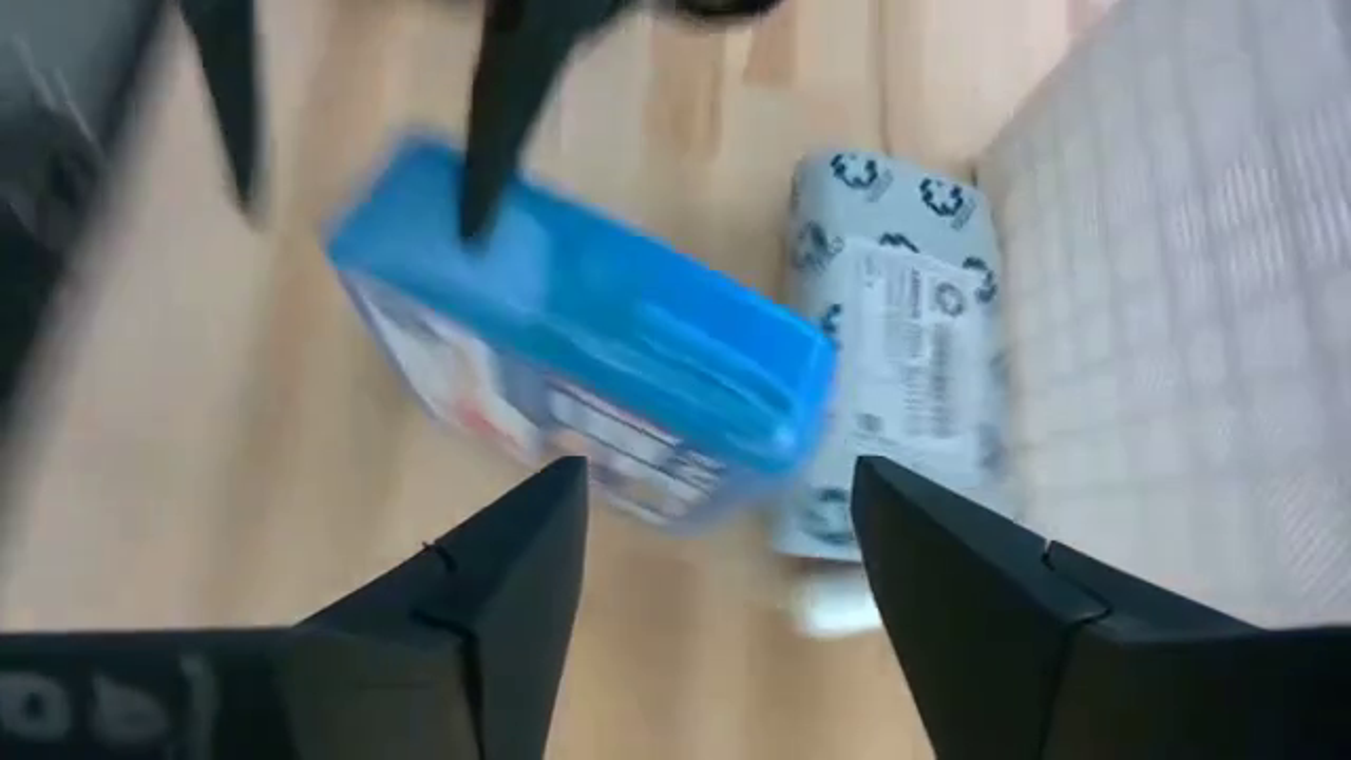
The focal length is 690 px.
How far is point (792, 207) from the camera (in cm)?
35.0
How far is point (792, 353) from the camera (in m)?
0.168
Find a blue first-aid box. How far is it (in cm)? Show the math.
Pixel: (575, 340)
Edges: (335, 229), (809, 456)
Span in pixels = √((809 - 335)² + (456 - 229)²) = 526 px
True span ≈ 12.7 cm
Distance from the camera = focal length × true span / span in pixels = 690 × 12.7 / 526 = 16.7 cm
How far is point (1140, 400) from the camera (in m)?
0.262
